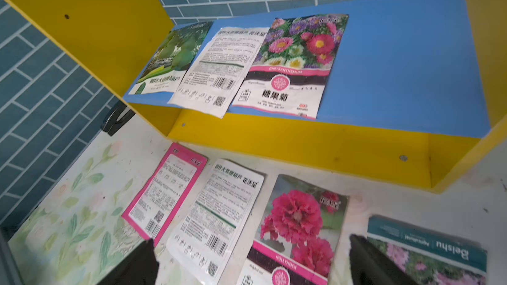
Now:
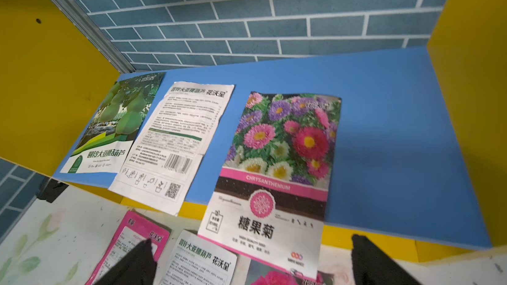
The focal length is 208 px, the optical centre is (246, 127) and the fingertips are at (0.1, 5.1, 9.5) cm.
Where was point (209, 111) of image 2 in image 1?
[251, 46]
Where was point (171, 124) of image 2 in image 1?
[218, 57]
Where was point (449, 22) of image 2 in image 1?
out of view
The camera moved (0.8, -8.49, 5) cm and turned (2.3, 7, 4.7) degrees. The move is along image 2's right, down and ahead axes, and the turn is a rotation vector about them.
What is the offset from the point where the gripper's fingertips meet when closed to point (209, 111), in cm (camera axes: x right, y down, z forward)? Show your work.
Match in image 1: (251, 46)
Lens distortion: small, but non-square pixels can throw off triangulation
Depth by eye ≈ 28.3 cm
Right of the camera = (x − centre x) × depth ÷ focal length = (209 − 246) × 28.3 ÷ 208 = -5.0 cm
Down from the camera = (y − centre y) × depth ÷ focal length = (111 − 127) × 28.3 ÷ 208 = -2.2 cm
Offset = (right, down, depth) − fingertips = (-5.0, -2.2, 28.3) − (0.1, 5.1, 9.5) = (-5.1, -7.3, 18.8) cm
Would closing now pinch that exact spot? no
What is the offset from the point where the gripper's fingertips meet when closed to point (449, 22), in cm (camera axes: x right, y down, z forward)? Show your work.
Match in image 1: out of view, so can't triangulate
Depth by eye ≈ 20.0 cm
Right of the camera ≈ 19.5 cm
Down from the camera ≈ -9.5 cm
Offset = (right, down, depth) − fingertips = (19.5, -9.5, 20.0) − (0.1, 5.1, 9.5) = (19.4, -14.6, 10.5) cm
Would closing now pinch that exact spot? no
